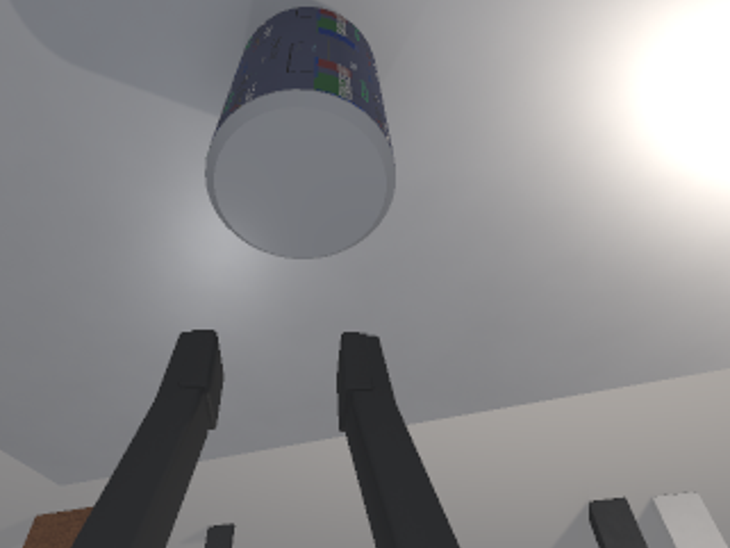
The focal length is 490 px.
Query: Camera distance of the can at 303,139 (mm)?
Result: 174 mm
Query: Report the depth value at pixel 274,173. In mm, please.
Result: 182 mm
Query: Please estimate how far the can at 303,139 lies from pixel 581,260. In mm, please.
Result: 264 mm
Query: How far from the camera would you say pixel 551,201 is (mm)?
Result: 334 mm
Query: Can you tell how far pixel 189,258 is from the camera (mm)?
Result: 344 mm
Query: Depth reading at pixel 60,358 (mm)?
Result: 410 mm
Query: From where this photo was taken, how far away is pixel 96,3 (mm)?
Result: 234 mm
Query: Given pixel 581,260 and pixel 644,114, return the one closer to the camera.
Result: pixel 644,114
